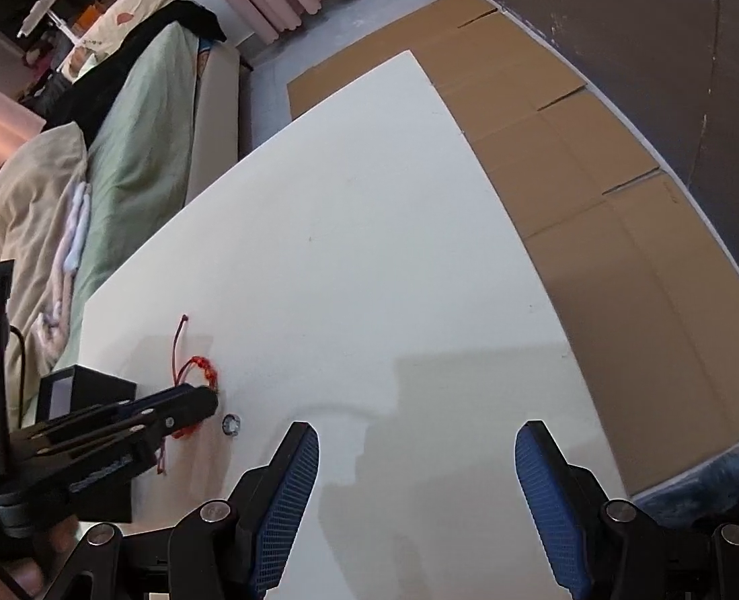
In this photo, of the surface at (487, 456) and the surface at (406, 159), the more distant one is the surface at (406, 159).
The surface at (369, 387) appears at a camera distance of 0.187m.
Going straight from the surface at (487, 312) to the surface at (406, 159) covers 0.106m.
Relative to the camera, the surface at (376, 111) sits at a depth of 0.255m.
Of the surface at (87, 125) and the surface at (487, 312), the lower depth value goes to the surface at (487, 312).
